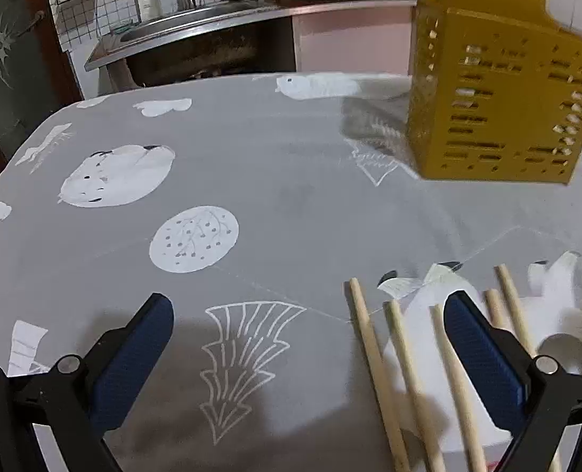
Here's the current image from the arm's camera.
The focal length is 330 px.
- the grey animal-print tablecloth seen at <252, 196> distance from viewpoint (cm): 23.4
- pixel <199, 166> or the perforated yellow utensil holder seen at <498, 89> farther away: pixel <199, 166>
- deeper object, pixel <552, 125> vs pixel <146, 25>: pixel <146, 25>
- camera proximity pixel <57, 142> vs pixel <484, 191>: pixel <484, 191>
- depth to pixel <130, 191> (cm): 24.8
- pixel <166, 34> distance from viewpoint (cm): 70.3
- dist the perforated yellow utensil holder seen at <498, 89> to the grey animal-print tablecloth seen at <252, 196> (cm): 19.0
